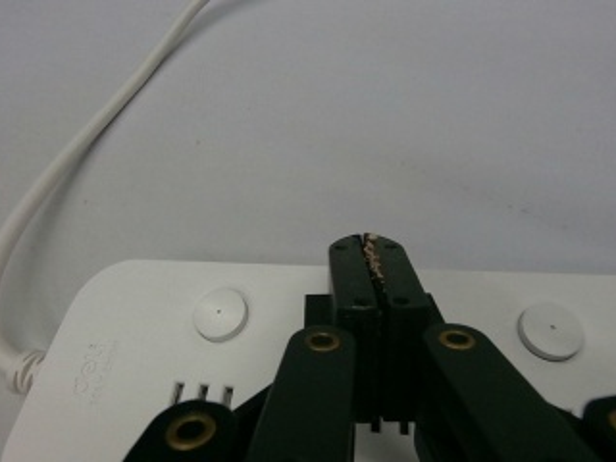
For this image, determine the depth of the power strip at pixel [591, 299]. Depth: 10.5cm.
For this image, determine the depth of the spot at pixel [291, 83]. Depth: 21.5cm.
For this image, determine the depth of the spot at pixel [538, 168]. Depth: 16.6cm.
For this image, determine the depth of the spot at pixel [333, 41]. Depth: 23.2cm.
For this image, determine the depth of the spot at pixel [403, 414]. Depth: 7.4cm.
